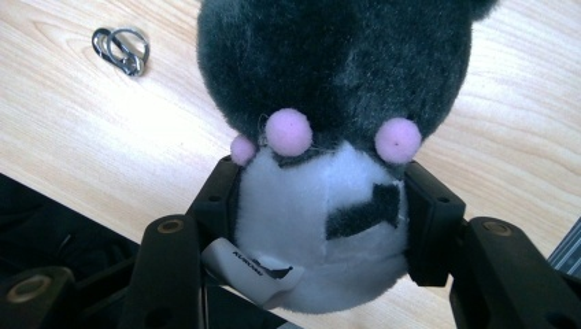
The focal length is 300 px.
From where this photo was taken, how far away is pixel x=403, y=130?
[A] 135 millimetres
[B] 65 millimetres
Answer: B
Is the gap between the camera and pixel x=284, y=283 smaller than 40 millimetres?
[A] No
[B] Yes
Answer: A
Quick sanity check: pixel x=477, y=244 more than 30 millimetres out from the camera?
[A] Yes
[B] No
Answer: A
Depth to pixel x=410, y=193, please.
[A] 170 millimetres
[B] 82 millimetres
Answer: B
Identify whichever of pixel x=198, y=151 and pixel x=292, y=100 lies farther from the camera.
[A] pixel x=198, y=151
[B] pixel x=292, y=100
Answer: A
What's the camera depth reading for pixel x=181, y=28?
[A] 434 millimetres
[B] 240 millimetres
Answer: B
